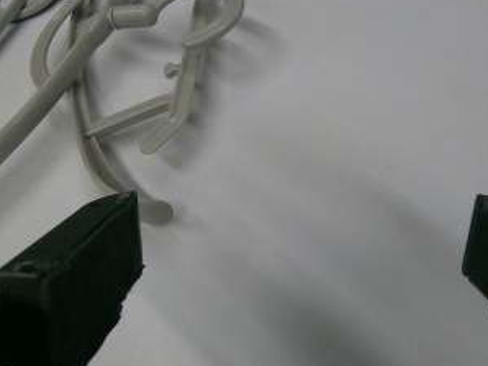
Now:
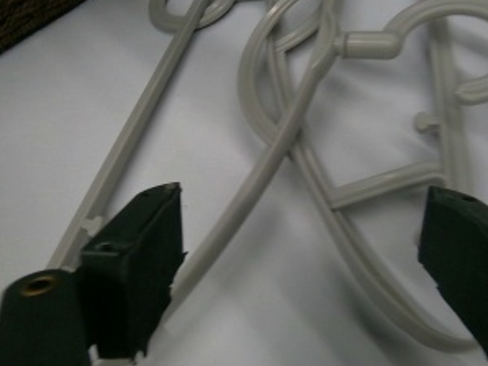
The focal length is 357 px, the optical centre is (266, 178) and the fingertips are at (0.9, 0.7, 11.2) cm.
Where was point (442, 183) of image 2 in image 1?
[169, 106]
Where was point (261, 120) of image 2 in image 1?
[42, 77]
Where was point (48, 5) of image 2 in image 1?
out of view
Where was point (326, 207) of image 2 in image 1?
[81, 135]
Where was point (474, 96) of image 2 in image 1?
[192, 42]
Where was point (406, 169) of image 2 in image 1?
[146, 101]
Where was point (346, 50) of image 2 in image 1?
[114, 21]
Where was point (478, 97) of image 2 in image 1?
[195, 43]
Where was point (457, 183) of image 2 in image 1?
[178, 105]
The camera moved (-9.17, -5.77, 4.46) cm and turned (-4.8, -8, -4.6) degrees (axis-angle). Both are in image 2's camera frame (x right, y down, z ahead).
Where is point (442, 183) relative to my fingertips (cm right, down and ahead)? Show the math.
In image 1: (169, 106)
Lens distortion: small
Without the rotation = (169, 106) rotated by (4.8, 8, 4.6) degrees = (227, 71)
Disparity in x = 227 - 442 = -215 px
Pixels from centre = 227 - 266 = -39 px
Depth = (focal length * move right - pixels from centre * move ahead) / disparity = (357 * (-9.17) - (-39) * 4.46) / (-215) = (-3273.69 - (-173.94)) / (-215) = -3099.75 / (-215) = 14.4 cm
Right of the camera = (x - centre x) * depth / focal length = (442 - 266) * 14.4 / 357 = 7.1 cm
Down from the camera = (y - centre y) * depth / focal length = (183 - 178) * 14.4 / 357 = 0.2 cm
From the fingertips = (right, down, depth) - fingertips = (7.1, 0.2, 14.4) - (0.9, 0.7, 11.2) = (6.2, -0.5, 3.2) cm
Between the fingers? no
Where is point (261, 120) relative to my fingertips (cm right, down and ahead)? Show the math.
In image 1: (42, 77)
Lens distortion: small
Without the rotation = (42, 77) rotated by (4.8, 8, 4.6) degrees = (110, 37)
Disparity in x = 110 - 261 = -151 px
Pixels from centre = 110 - 266 = -156 px
Depth = (focal length * move right - pixels from centre * move ahead) / disparity = (357 * (-9.17) - (-156) * 4.46) / (-151) = (-3273.69 - (-695.76)) / (-151) = -2577.93 / (-151) = 17.1 cm
Right of the camera = (x - centre x) * depth / focal length = (261 - 266) * 17.1 / 357 = -0.2 cm
Down from the camera = (y - centre y) * depth / focal length = (120 - 178) * 17.1 / 357 = -2.8 cm
From the fingertips = (right, down, depth) - fingertips = (-0.2, -2.8, 17.1) - (0.9, 0.7, 11.2) = (-1.1, -3.5, 5.9) cm
Between the fingers? no
